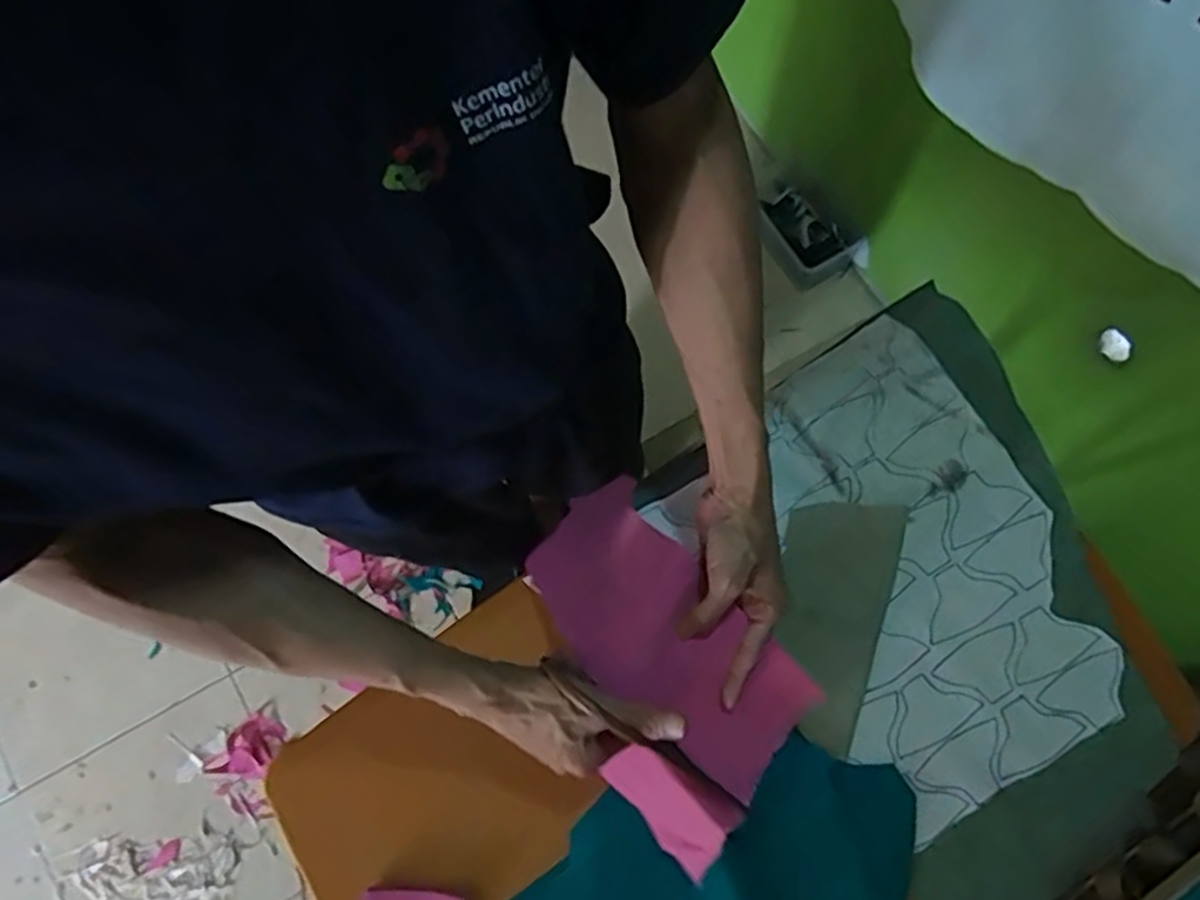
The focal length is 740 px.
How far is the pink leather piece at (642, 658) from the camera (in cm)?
60.0
